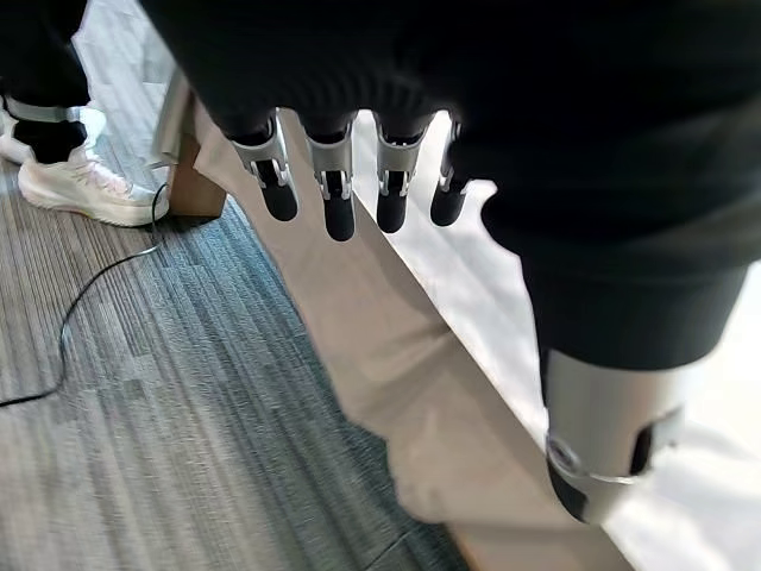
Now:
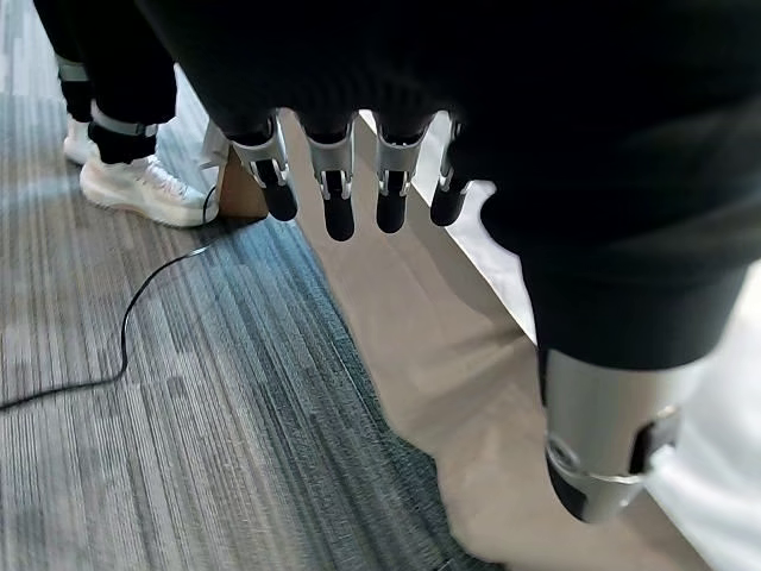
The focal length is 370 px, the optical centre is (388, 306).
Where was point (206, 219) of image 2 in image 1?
[155, 217]
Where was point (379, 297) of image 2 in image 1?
[332, 297]
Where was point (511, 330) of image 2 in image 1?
[441, 325]
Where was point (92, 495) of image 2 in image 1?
[54, 499]
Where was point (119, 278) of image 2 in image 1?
[66, 282]
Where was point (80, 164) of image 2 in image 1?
[17, 163]
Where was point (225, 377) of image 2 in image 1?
[184, 378]
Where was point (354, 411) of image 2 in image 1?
[315, 403]
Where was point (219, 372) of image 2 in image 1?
[178, 373]
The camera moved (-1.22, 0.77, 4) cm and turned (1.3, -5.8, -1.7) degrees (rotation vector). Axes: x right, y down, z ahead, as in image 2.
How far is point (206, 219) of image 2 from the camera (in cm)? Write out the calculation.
In image 1: (155, 217)
Lens distortion: small
Without the rotation = (155, 217) rotated by (-1.3, 5.8, 1.7) degrees = (208, 225)
Disparity in y = 225 - 219 = 6 px, too small to triangulate
Depth by eye ≈ 83.8 cm
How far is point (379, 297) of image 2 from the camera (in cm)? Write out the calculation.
In image 1: (332, 297)
Lens distortion: small
Without the rotation = (332, 297) rotated by (-1.3, 5.8, 1.7) degrees = (370, 304)
Disparity in x = 370 - 379 = -9 px, too small to triangulate
Depth by eye ≈ 41.0 cm
